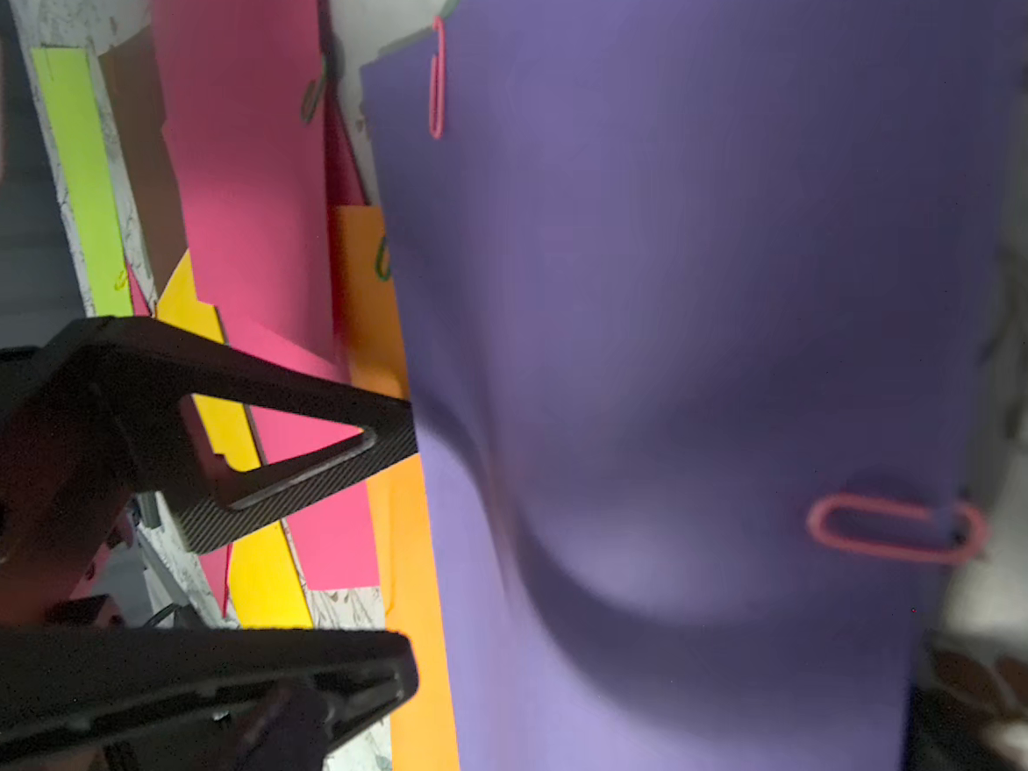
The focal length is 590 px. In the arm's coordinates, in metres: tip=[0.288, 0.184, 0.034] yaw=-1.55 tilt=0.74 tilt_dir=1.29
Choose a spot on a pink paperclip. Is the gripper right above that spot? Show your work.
Pink paperclip: pixel (895, 529)
Spot straight below the gripper: (706, 621)
Offset right in the picture ≈ 0.033 m
Offset up in the picture ≈ 0.033 m
Picture right, in the arm's axes = (cos(yaw), sin(yaw)) = (cos(-1.55), sin(-1.55)) = (0.021, -1.000)
Picture up, in the arm's axes = (-sin(yaw), cos(yaw)) = (1.000, 0.021)
Move = offset right × picture right + offset up × picture up = 0.033 × (0.021, -1.000) + 0.033 × (1.000, 0.021) = (0.034, -0.032) m
Target = tip + move = (0.288, 0.184) + (0.034, -0.032) = (0.322, 0.152) m
Length of the move = √(0.034² + (-0.032)²) = 0.047 m
Lined up (within 0.02 m)? 0.047 ≥ 0.02, so no
